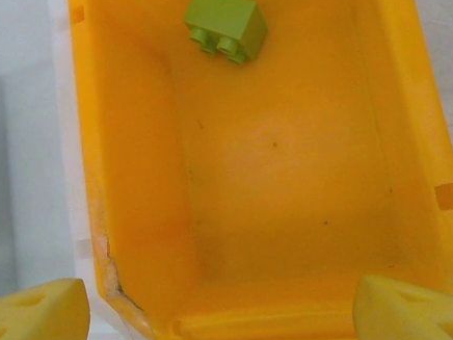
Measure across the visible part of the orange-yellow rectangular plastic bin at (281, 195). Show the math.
Actual size ≈ 12.1 cm
Edge pixels: (80, 134), (441, 105)
Apparent size = √((441 - 80)² + (134 - 105)²) = 362 px
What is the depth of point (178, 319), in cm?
16.7
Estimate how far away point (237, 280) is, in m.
0.20
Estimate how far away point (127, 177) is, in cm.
16.2
